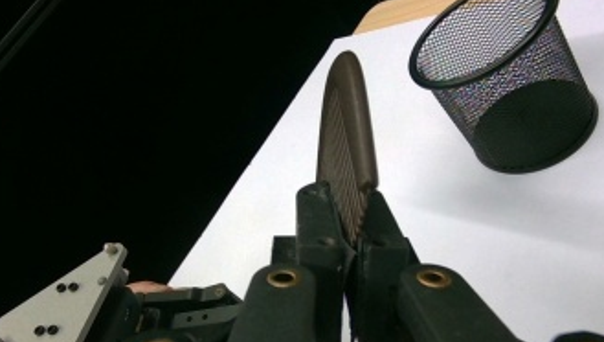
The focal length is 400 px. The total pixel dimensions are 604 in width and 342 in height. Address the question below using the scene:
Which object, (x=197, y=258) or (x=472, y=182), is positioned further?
(x=197, y=258)

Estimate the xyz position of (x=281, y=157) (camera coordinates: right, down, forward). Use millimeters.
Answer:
(-27, -18, 536)

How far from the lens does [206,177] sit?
1.293m

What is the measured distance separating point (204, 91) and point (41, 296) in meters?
1.131

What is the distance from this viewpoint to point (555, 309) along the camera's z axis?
0.215 metres

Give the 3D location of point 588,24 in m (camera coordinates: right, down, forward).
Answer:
(0.224, -0.114, 0.315)

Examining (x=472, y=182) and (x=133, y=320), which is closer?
(x=133, y=320)

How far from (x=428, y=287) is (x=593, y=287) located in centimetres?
19.9

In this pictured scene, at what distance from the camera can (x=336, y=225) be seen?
88mm

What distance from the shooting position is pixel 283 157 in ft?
1.748

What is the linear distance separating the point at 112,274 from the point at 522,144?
25.4 cm

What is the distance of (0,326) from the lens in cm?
18.4

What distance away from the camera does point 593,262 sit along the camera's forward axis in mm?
216

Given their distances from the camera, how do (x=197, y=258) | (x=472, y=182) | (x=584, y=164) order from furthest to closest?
(x=197, y=258), (x=472, y=182), (x=584, y=164)

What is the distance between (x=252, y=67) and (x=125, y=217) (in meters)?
0.631

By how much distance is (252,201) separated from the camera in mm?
522

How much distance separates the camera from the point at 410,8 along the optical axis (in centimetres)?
57.3
